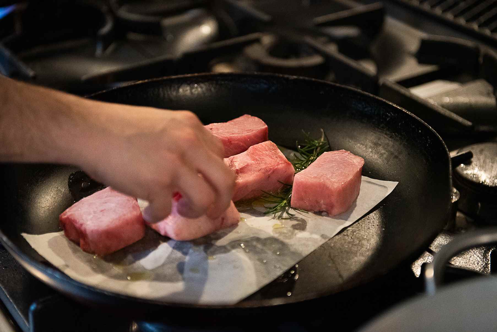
The vector from the rosemary sprig at (298, 166) to the white parchment paper at (207, 257) has a length of 122 millimeters.
Measured from the camera, the rosemary sprig at (298, 166) is 563 millimeters away.
The z-distance from the camera to the white parchment paper at (207, 257) is 480 millimeters.
As for the raw pink meat block at (194, 224) and the point at (99, 166), the farther away is the raw pink meat block at (194, 224).
Taking depth into account, the point at (376, 127) and the raw pink meat block at (194, 224) are 172 millimeters apart.
The 3D distance between the point at (99, 166) and the point at (150, 153) comes to 29 millimeters.
